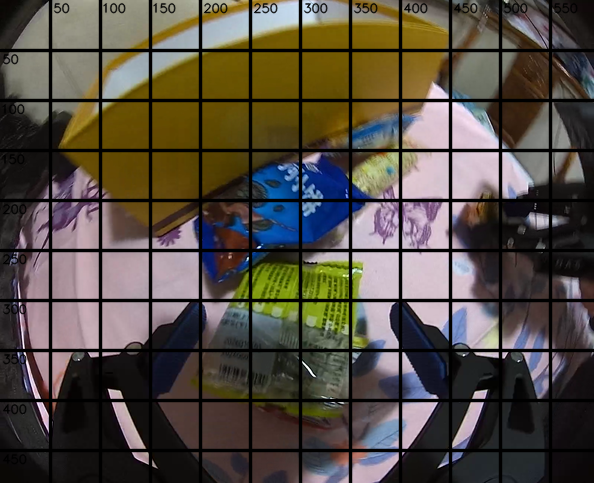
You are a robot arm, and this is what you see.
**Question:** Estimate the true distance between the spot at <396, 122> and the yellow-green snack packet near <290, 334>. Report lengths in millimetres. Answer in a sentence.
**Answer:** It comes to 159 millimeters.

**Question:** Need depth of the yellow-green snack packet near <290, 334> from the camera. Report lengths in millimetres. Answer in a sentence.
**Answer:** The depth is 104 millimeters.

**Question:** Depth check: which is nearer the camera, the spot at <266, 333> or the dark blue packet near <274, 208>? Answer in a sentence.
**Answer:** The spot at <266, 333> is closer.

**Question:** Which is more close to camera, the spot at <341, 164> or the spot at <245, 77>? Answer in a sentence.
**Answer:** The spot at <245, 77> is closest.

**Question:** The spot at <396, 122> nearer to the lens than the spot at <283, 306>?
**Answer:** no

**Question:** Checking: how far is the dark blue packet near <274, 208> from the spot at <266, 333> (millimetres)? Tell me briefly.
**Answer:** Approximately 73 millimeters.

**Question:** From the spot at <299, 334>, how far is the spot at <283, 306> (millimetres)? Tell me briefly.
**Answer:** 18 millimeters or so.

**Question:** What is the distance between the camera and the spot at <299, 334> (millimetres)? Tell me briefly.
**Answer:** About 105 millimeters.

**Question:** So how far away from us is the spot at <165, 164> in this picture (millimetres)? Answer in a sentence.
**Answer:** Its depth is about 122 millimeters.

